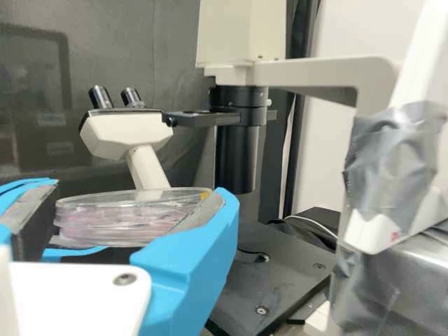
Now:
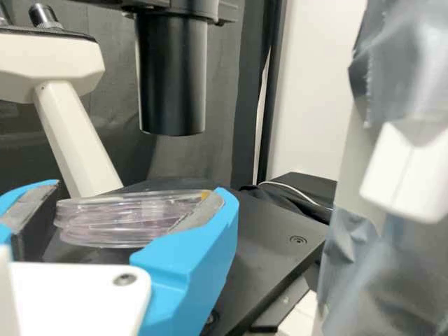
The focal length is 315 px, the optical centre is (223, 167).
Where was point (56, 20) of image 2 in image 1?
[140, 99]
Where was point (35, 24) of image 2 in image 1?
[125, 103]
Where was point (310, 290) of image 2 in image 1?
[326, 300]
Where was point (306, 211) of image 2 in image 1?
[328, 243]
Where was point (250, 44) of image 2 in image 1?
[277, 95]
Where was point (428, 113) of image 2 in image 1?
[370, 207]
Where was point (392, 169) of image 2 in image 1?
[356, 230]
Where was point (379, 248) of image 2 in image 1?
[358, 268]
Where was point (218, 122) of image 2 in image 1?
hidden
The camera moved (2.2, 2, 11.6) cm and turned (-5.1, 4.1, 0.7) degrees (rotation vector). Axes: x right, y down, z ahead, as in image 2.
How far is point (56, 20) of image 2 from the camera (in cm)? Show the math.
Same point in image 1: (140, 99)
Lens distortion: small
With the camera's turn undone = (140, 99) rotated by (5.1, -4.1, -0.7) degrees = (112, 68)
Shift in x = 112 - 56 = 56 px
Pixels from centre = 112 - 223 = -111 px
Depth = (focal length * move right - pixels from centre * move ahead) / shift = (315 * 2.2 - (-111) * 11.6) / 56 = (693 - (-1287.6)) / 56 = 1980.6 / 56 = 35.4 cm
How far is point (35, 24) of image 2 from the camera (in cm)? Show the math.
Same point in image 1: (125, 103)
Lens distortion: small
With the camera's turn undone = (125, 103) rotated by (5.1, -4.1, -0.7) degrees = (96, 73)
Shift in x = 96 - 35 = 61 px
Pixels from centre = 96 - 223 = -127 px
Depth = (focal length * move right - pixels from centre * move ahead) / shift = (315 * 2.2 - (-127) * 11.6) / 61 = (693 - (-1473.2)) / 61 = 2166.2 / 61 = 35.5 cm
